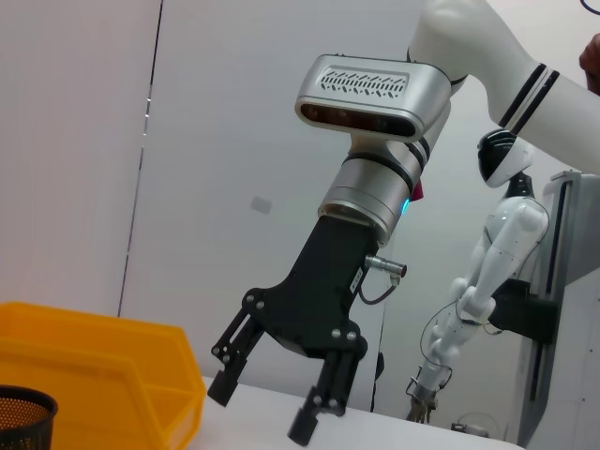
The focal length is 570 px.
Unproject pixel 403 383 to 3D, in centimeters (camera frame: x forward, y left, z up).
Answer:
(244.4, -46.8, -66.7)

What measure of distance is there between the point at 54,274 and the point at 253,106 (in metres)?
0.371

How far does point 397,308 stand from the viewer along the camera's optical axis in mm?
2456

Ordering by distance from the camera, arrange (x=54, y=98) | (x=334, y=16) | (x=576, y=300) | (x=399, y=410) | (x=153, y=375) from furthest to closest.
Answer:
(x=399, y=410)
(x=576, y=300)
(x=334, y=16)
(x=54, y=98)
(x=153, y=375)

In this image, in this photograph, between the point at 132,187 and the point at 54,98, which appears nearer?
the point at 54,98

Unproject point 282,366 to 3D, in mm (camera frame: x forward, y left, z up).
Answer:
(846, 16, -205)

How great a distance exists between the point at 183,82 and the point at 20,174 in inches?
13.17

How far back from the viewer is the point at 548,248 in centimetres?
201.4

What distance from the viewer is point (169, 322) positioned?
34.39 inches

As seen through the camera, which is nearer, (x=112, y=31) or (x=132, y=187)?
(x=112, y=31)

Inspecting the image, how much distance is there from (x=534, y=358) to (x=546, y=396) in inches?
4.98

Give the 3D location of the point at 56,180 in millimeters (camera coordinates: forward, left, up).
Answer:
(686, 282, 56)

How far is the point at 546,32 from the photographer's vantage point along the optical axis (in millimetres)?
2847

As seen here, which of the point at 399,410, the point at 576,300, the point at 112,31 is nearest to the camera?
the point at 112,31

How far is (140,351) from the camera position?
0.576 m

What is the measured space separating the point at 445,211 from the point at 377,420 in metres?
1.817

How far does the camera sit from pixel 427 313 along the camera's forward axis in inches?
95.85

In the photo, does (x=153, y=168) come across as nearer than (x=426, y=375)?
Yes

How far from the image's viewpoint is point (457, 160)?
2.466 metres

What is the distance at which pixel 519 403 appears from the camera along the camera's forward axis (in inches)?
78.86

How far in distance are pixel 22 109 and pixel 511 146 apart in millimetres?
1779

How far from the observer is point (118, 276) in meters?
0.872

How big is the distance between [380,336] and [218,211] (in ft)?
0.996
